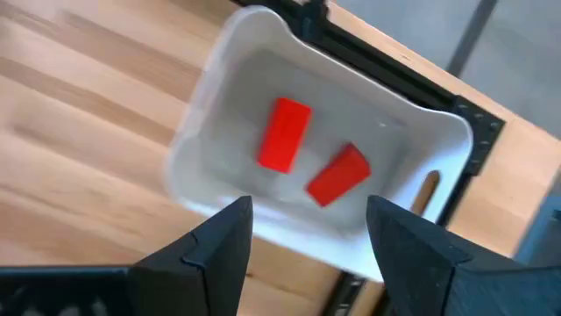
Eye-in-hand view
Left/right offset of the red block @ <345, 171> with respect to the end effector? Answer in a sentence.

The arm's lateral step to align the jaws with the red block @ <345, 171> is 49 millimeters right.

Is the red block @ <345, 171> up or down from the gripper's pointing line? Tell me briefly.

The gripper should go down.

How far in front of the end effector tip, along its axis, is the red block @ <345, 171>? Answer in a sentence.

For the fingertips to be even with the red block @ <345, 171>, the arm must advance 166 millimeters.

